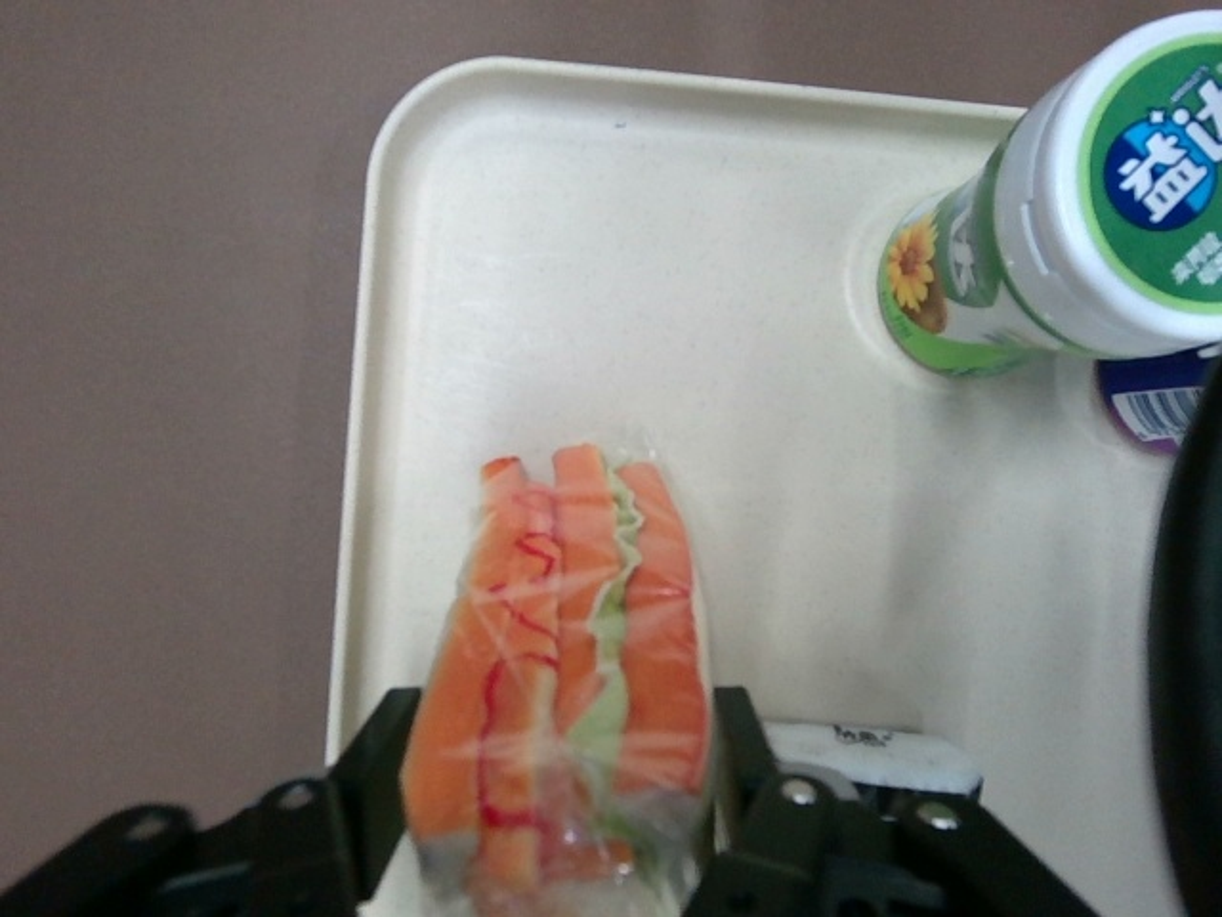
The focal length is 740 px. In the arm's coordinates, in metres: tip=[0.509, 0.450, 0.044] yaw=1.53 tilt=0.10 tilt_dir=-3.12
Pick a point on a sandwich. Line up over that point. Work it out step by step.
Sandwich: at (571, 631)
Going straight down, the gripper lands at: (573, 712)
Offset right in the image ≈ 0.002 m
Offset up in the image ≈ 0.023 m
Image right, in the arm's axes = (cos(yaw), sin(yaw)) = (cos(1.53), sin(1.53)) = (0.041, 0.999)
Image up, in the arm's axes = (-sin(yaw), cos(yaw)) = (-0.999, 0.041)
Move = offset right × image right + offset up × image up = 0.002 × (0.041, 0.999) + 0.023 × (-0.999, 0.041) = (-0.023, 0.003) m
New position = tip + move = (0.509, 0.450) + (-0.023, 0.003) = (0.486, 0.453) m
Distance to move = √((-0.023)² + 0.003²) = 0.023 m
Lined up already (within 0.02 m)? 0.023 ≥ 0.02, so no
